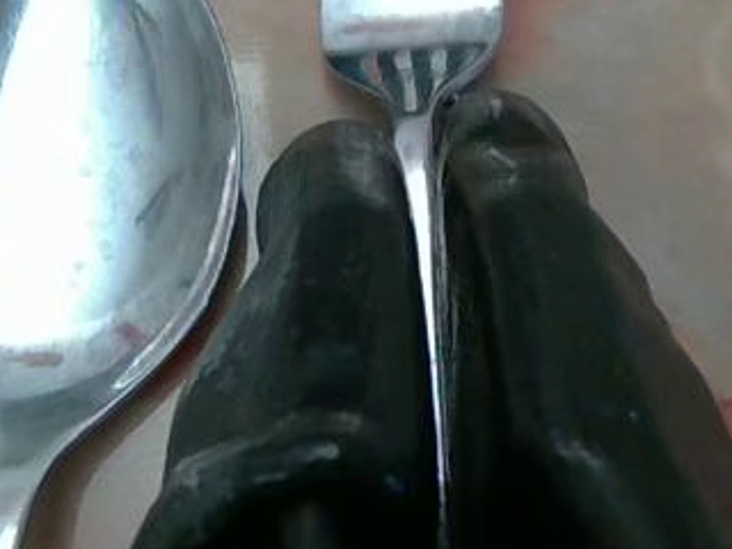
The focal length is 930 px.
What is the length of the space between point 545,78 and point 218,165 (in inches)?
1.82

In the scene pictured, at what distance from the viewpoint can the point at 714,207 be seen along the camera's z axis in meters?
0.117

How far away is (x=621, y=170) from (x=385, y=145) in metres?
0.034

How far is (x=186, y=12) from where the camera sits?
0.381ft

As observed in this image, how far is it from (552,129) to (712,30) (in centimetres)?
4.3

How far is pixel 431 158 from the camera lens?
11.1 cm

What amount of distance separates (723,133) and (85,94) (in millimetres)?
82

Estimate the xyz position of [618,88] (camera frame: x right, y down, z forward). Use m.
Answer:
(0.034, -0.025, 0.124)

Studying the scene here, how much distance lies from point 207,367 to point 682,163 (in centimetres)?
7.1

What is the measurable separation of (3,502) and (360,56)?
66mm

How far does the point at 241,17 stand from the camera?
11.9 centimetres

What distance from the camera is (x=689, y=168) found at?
0.119 metres

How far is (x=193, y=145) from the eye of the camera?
0.352 feet

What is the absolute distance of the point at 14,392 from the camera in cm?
9.6

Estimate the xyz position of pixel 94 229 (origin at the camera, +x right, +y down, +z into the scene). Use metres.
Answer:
(-0.030, -0.005, 0.104)

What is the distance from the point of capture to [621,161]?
118mm

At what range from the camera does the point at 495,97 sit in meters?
0.106

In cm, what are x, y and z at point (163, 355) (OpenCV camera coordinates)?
(-2.1, 0.8, 9.7)
